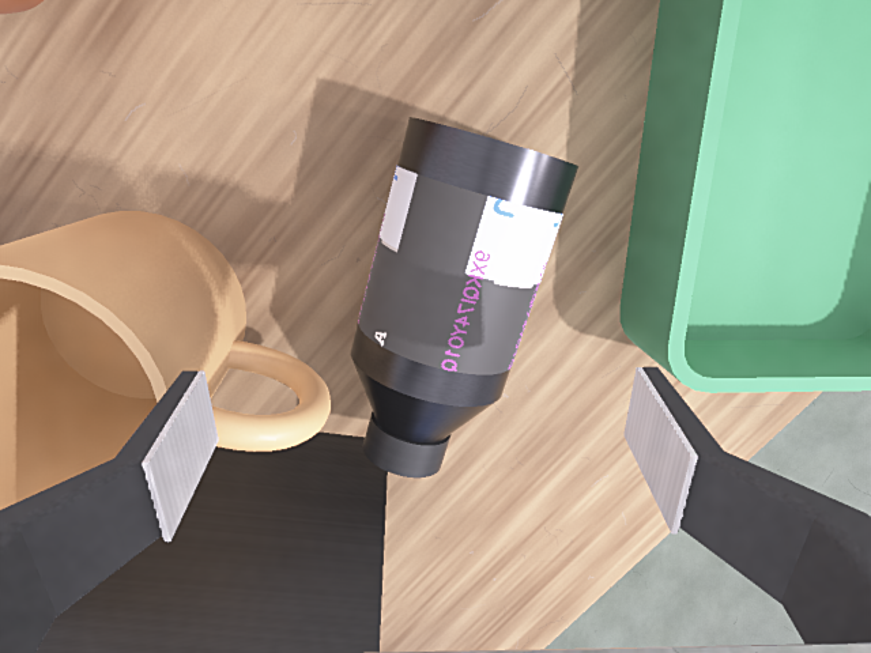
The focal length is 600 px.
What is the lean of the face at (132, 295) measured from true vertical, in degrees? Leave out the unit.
0

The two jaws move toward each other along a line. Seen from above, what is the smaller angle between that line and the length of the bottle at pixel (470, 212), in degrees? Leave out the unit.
74

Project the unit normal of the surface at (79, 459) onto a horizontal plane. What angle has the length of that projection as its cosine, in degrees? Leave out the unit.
0

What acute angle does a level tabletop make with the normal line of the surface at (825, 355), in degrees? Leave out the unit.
0

